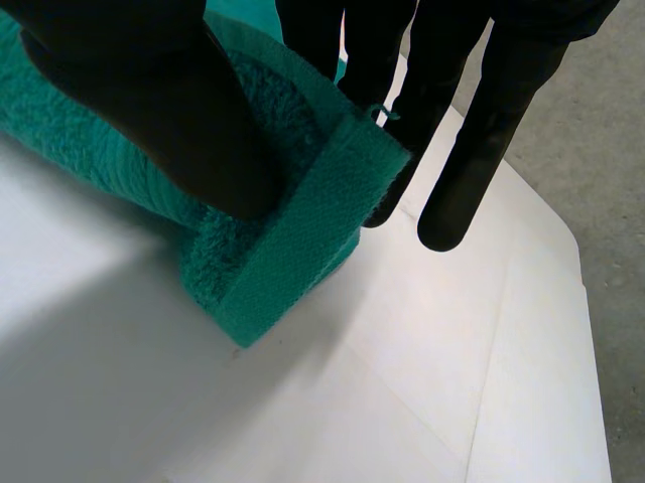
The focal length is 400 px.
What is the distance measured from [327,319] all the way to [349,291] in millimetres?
30

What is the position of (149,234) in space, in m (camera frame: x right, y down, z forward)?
(-0.079, -0.002, 0.185)

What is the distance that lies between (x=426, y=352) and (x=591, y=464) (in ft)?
0.527

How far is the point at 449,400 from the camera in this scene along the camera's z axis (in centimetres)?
23.7

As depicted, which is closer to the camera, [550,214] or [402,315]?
[402,315]

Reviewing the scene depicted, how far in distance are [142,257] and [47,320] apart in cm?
4.5

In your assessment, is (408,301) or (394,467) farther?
(408,301)

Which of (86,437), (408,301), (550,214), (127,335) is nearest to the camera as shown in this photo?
(86,437)

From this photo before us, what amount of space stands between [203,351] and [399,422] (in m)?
0.110

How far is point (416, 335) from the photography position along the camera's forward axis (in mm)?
254

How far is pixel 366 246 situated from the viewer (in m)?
0.278

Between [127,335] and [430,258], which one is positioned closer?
[127,335]

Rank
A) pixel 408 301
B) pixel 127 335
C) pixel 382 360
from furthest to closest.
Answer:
pixel 408 301, pixel 382 360, pixel 127 335

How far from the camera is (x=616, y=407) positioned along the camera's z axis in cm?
73.7

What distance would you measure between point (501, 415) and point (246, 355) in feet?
0.595

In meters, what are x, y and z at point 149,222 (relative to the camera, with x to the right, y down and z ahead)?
(-0.081, -0.007, 0.189)

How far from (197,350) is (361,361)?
0.297ft

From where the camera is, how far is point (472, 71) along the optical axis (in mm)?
612

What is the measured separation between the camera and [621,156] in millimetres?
570

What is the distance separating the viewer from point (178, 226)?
197mm

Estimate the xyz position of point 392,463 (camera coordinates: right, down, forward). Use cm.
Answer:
(3.5, 10.8, 18.9)

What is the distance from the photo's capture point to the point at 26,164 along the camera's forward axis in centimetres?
17.0

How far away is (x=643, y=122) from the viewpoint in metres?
0.542
